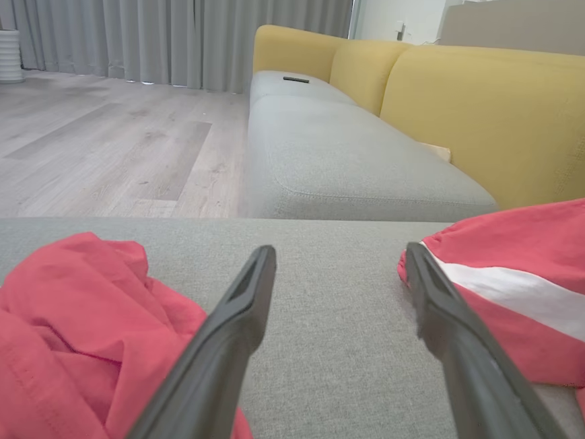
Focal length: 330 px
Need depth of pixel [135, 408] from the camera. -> 0.16 metres from the camera.
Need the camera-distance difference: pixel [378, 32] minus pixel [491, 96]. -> It's 1.72 metres farther away.
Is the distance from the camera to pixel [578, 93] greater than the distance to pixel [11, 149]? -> No
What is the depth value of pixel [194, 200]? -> About 1.27 metres.
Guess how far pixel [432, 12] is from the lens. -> I'd estimate 1.72 metres.
